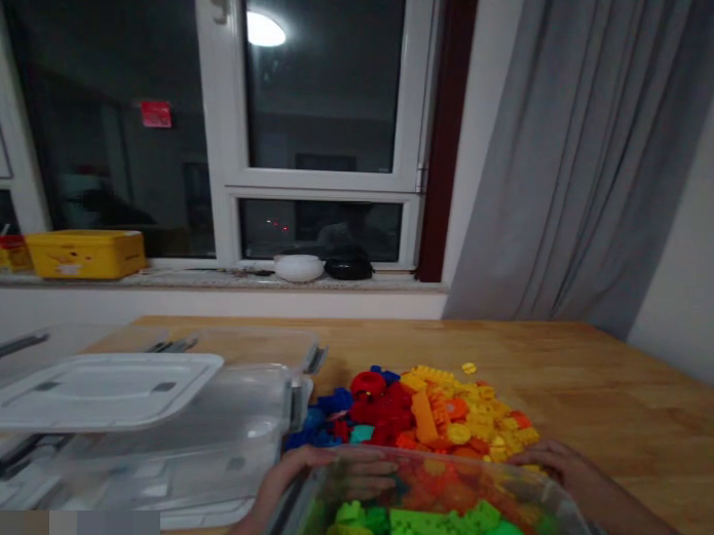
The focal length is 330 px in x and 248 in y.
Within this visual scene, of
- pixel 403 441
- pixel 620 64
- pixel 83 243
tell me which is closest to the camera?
pixel 403 441

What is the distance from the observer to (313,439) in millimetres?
454

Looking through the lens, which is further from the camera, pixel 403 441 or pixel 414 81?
pixel 414 81

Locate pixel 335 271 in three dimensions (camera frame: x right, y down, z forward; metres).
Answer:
(-0.059, 0.014, 0.934)

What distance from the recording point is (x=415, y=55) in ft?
2.792

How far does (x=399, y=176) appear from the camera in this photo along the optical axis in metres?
0.959

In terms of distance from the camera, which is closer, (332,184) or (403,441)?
(403,441)

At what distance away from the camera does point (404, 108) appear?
89.1 cm

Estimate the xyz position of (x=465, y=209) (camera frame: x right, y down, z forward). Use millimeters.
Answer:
(292, -208, 859)

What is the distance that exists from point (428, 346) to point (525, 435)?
0.351 metres

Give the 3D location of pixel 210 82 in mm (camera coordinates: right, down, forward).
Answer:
(-379, -642, 851)

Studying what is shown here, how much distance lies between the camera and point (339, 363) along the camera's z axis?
2.402ft

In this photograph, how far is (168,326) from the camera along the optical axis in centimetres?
81.8

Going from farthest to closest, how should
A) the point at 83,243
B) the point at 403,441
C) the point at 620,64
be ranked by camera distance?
the point at 83,243
the point at 620,64
the point at 403,441

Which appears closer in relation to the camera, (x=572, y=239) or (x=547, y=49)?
(x=547, y=49)

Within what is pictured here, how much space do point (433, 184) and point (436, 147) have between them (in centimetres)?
12.6

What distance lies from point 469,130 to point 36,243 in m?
1.127

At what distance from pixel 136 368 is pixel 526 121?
98.4cm

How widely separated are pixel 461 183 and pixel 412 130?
0.853 ft

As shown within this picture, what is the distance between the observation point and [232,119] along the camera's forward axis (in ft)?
2.881

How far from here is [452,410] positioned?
1.662 ft

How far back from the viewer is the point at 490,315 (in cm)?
98.2

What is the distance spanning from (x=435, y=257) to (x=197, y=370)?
0.673 metres
